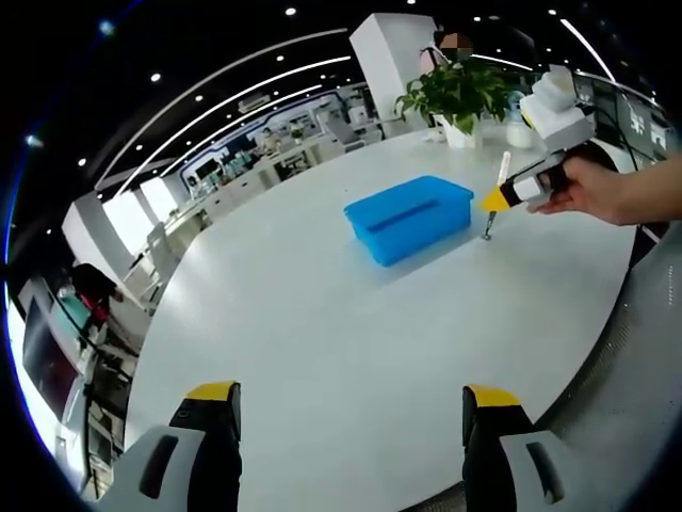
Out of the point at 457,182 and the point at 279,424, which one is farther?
the point at 457,182

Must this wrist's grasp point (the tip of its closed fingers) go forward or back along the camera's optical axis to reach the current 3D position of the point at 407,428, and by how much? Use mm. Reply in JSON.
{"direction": "forward", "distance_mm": 33}

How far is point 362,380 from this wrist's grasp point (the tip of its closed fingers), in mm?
87

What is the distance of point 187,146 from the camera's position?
3.225 meters

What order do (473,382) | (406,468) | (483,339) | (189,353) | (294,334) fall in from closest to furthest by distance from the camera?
1. (406,468)
2. (473,382)
3. (483,339)
4. (294,334)
5. (189,353)

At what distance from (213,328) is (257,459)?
24.5 cm

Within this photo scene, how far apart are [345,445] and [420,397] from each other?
0.075m

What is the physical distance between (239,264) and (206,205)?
2.123 meters

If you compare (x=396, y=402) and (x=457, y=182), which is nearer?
(x=396, y=402)

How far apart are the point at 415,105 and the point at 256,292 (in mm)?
706

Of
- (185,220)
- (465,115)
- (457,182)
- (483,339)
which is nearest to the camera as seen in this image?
(483,339)

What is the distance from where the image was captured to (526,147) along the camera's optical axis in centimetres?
49.0

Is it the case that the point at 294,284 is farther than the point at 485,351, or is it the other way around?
the point at 294,284

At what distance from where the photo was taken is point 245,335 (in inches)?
11.39

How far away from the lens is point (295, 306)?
299mm

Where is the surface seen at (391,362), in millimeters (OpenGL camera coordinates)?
(36, -79, -199)

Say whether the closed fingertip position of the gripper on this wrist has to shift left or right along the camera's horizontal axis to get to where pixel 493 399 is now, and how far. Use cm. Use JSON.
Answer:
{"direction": "right", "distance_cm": 6.1}

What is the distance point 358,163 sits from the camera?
747 mm

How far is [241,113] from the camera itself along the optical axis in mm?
3328

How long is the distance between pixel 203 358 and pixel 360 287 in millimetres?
271

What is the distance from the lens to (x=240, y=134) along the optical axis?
11.896 ft

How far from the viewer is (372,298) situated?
265mm

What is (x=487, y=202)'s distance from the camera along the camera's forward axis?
0.731 ft

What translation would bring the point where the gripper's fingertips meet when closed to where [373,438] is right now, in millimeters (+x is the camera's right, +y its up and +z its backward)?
(13, -73, -34)

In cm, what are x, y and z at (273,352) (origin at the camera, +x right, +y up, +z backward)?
(-9.7, -9.0, -25.2)

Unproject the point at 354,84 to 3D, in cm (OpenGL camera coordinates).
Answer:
(2.6, 431.8, -366.9)

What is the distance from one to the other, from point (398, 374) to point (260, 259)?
36.6 cm
